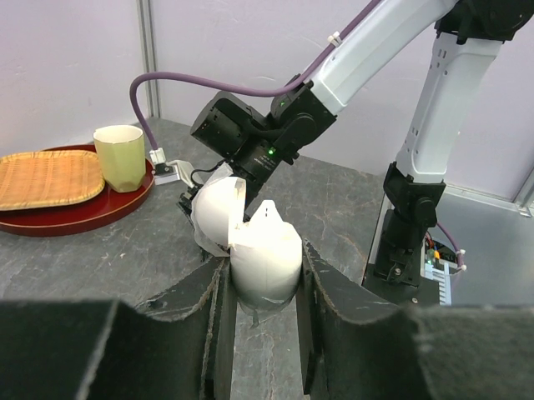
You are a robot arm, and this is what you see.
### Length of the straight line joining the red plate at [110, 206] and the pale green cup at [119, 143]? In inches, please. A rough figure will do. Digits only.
5

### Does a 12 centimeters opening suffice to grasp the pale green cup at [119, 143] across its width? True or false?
True.

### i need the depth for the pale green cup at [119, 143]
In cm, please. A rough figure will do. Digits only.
56

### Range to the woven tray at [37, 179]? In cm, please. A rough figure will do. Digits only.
62

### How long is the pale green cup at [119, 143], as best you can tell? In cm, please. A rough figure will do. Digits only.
13

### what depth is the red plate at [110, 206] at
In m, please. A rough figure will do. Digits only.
0.59

